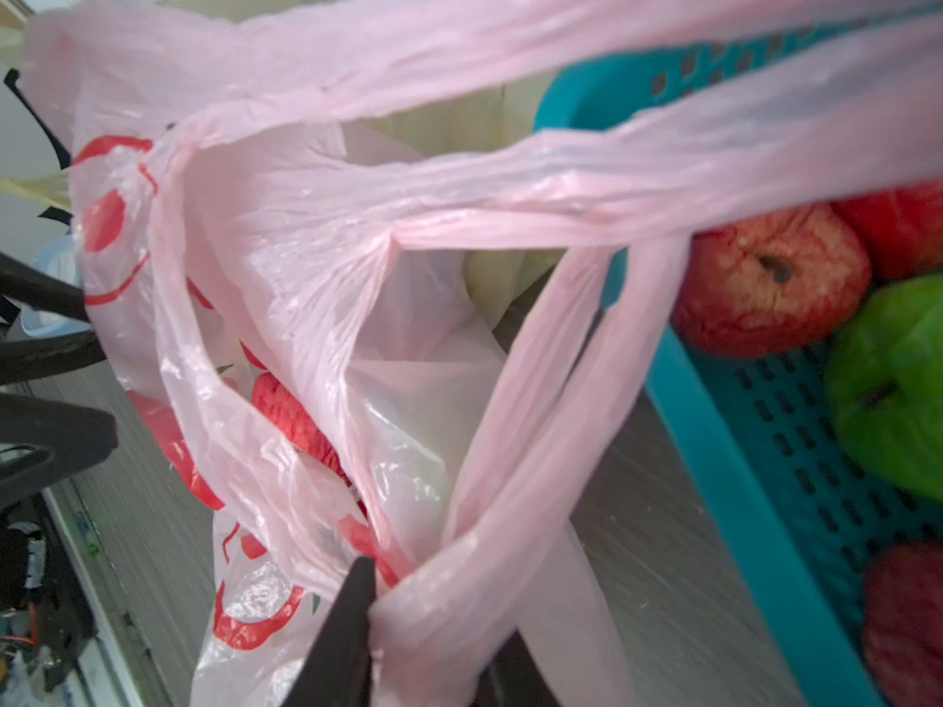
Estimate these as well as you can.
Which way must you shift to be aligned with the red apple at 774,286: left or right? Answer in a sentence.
To grasp the red apple at 774,286, the jaws have to slide right.
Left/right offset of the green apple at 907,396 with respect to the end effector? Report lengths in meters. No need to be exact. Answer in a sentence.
Laterally, the green apple at 907,396 lies away from the gripper tips by 0.15 m to the right.
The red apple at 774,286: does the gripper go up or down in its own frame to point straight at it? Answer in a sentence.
In the gripper frame, the vertical direction toward the red apple at 774,286 is up.
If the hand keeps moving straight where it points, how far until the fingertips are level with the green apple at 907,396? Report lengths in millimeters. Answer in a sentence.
For the fingertips to be even with the green apple at 907,396, the arm must advance 50 mm.
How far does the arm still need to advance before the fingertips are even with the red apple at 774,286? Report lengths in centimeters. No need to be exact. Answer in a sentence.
Along the gripper's pointing direction, the red apple at 774,286 lies ahead of the fingertips by 8 cm.
